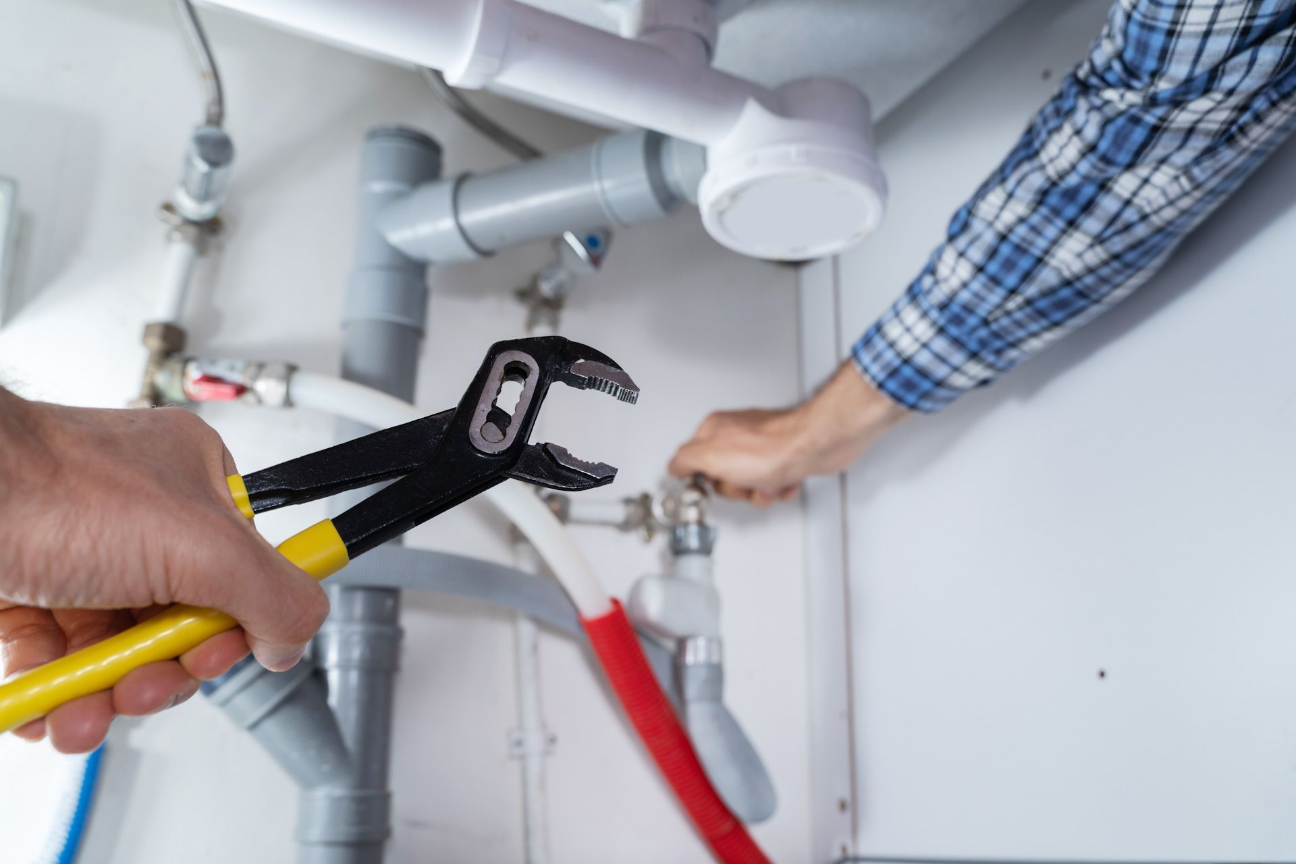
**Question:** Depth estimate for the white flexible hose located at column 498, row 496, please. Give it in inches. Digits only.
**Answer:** 25.2

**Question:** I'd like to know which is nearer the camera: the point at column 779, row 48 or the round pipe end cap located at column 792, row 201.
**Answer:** round pipe end cap located at column 792, row 201

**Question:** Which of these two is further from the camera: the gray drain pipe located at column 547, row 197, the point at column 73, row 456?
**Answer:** gray drain pipe located at column 547, row 197

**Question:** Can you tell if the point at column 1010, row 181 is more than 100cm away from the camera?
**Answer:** no

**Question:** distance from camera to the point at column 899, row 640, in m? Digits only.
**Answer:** 0.764

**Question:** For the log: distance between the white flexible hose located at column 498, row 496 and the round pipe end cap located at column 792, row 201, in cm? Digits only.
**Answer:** 21.3

